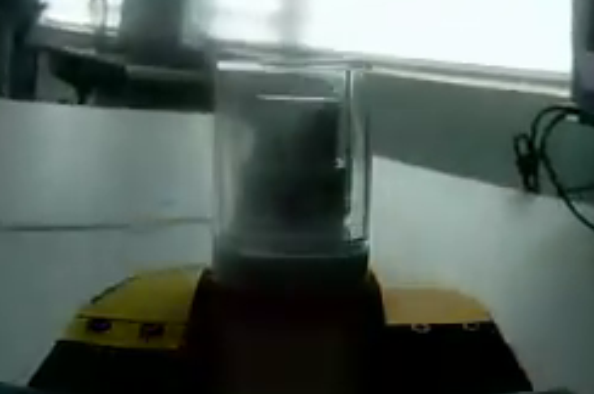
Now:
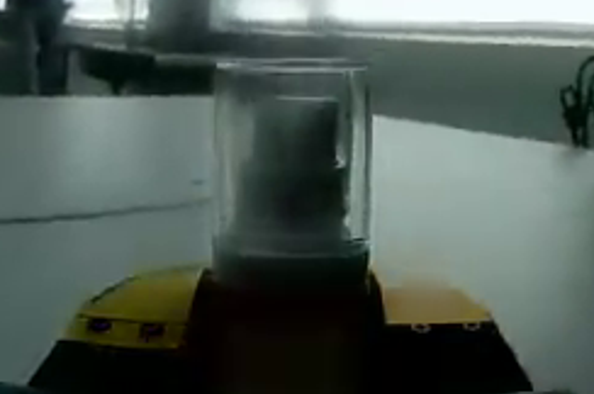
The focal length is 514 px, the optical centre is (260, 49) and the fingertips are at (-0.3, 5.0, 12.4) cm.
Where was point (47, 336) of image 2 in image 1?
[44, 339]
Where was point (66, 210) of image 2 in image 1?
[48, 221]
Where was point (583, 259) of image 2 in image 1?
[529, 303]
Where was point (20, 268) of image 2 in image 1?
[6, 275]
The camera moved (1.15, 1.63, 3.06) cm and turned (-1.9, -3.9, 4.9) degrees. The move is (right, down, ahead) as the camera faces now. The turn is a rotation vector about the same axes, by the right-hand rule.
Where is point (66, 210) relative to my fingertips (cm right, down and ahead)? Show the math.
Same point in image 1: (48, 221)
Lens distortion: too large to triangulate
Depth ~ 33.4 cm
Right of the camera ~ -13.7 cm
Down from the camera ~ 11.5 cm
Offset = (right, down, depth) - fingertips = (-13.7, 11.5, 33.4) - (-0.3, 5.0, 12.4) = (-13.4, 6.5, 21.0) cm
If I closed now, would that point be between the fingertips? no
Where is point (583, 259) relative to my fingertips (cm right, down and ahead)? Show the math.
Same point in image 1: (529, 303)
Lens distortion: too large to triangulate
Depth ~ 25.5 cm
Right of the camera ~ 20.2 cm
Down from the camera ~ 13.2 cm
Offset = (right, down, depth) - fingertips = (20.2, 13.2, 25.5) - (-0.3, 5.0, 12.4) = (20.5, 8.2, 13.1) cm
If I closed now, would that point be between the fingertips? no
